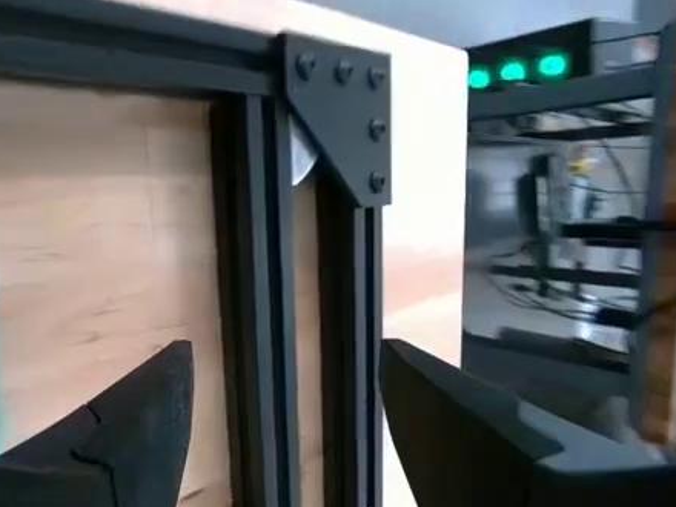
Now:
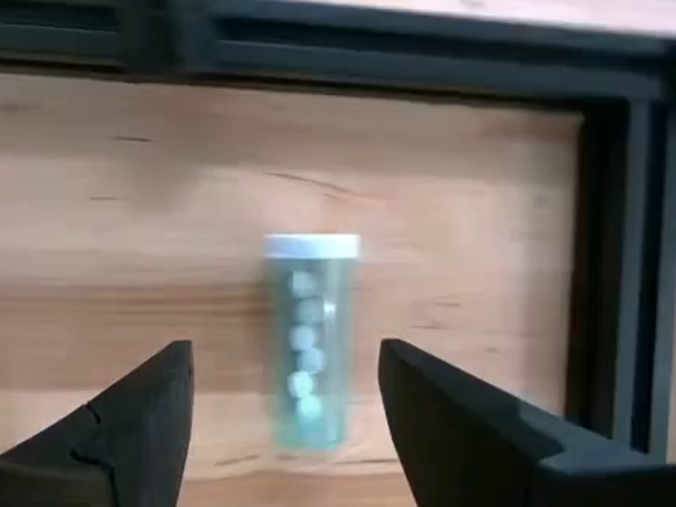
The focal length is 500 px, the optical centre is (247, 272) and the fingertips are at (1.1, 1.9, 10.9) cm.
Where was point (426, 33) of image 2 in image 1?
out of view
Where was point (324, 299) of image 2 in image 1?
out of view
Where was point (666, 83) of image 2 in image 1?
[270, 79]
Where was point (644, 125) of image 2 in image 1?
[258, 119]
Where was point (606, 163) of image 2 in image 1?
[232, 153]
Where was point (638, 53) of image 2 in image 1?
[247, 48]
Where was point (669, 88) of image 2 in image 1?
[273, 84]
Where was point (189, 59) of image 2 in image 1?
out of view
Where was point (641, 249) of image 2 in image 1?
[267, 233]
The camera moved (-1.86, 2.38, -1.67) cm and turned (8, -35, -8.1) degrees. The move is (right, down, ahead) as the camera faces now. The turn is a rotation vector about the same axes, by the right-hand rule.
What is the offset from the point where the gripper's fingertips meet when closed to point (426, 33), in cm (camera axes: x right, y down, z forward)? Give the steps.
In image 1: out of view, so can't triangulate
Depth by eye ~ 14.1 cm
Right of the camera = (x - centre x) * depth / focal length = (426 - 247) * 14.1 / 500 = 5.0 cm
Down from the camera = (y - centre y) * depth / focal length = (33 - 272) * 14.1 / 500 = -6.7 cm
From the fingertips = (right, down, depth) - fingertips = (5.0, -6.7, 14.1) - (1.1, 1.9, 10.9) = (3.9, -8.6, 3.2) cm
Would closing now pinch that exact spot? no
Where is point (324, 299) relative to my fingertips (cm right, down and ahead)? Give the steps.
In image 1: out of view, so can't triangulate
Depth by eye ~ 16.1 cm
Right of the camera = (x - centre x) * depth / focal length = (324 - 247) * 16.1 / 500 = 2.5 cm
Down from the camera = (y - centre y) * depth / focal length = (299 - 272) * 16.1 / 500 = 0.9 cm
From the fingertips = (right, down, depth) - fingertips = (2.5, 0.9, 16.1) - (1.1, 1.9, 10.9) = (1.4, -1.0, 5.2) cm
Would closing now pinch that exact spot? no
